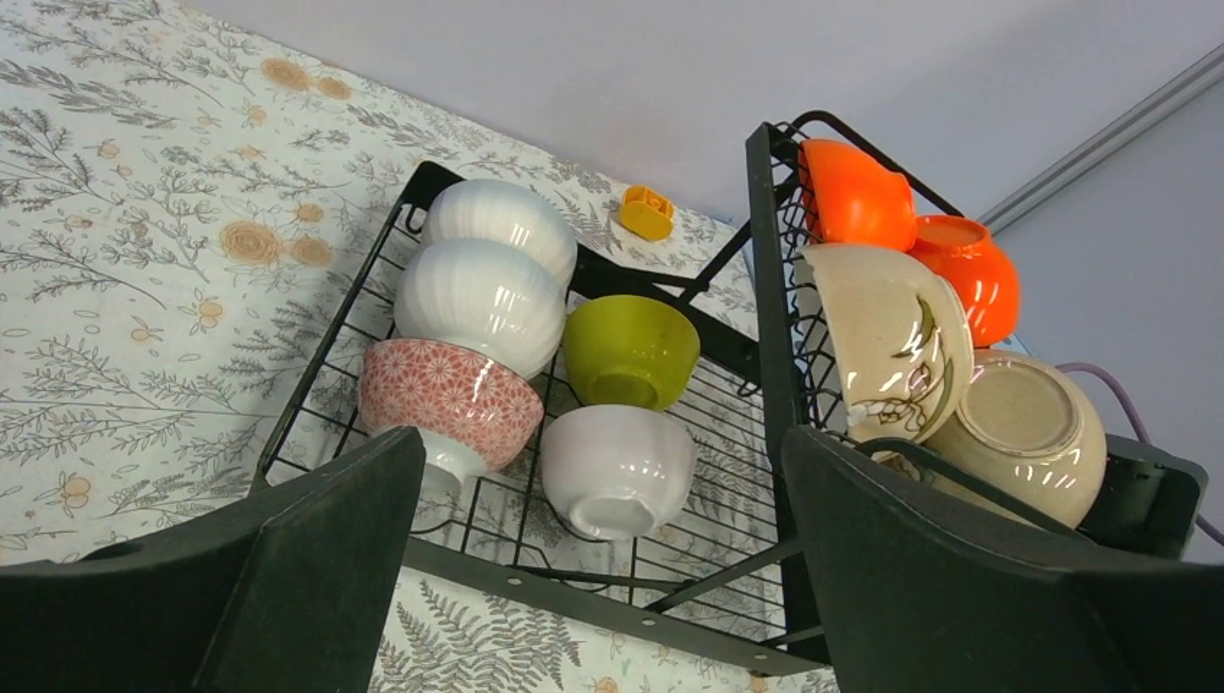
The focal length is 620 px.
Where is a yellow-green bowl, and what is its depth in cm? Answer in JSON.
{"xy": [631, 351], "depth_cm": 45.6}
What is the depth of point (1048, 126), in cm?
77.9
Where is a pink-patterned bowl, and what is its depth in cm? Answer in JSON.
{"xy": [451, 397], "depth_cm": 34.0}
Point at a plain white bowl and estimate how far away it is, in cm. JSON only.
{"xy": [618, 468], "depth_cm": 39.0}
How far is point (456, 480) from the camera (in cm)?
35.4
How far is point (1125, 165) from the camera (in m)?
0.794
